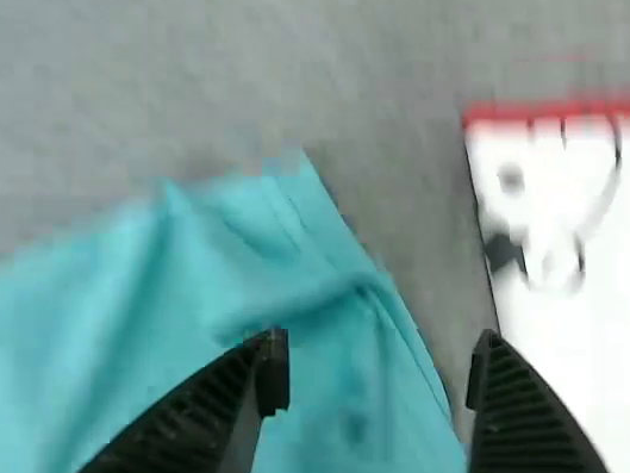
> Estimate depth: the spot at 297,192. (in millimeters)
234mm or so.
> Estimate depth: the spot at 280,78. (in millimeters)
244mm or so.
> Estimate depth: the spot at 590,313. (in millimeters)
232mm or so.
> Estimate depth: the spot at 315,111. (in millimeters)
247mm or so.
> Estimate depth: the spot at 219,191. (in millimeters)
227mm or so.
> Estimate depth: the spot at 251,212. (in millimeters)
227mm or so.
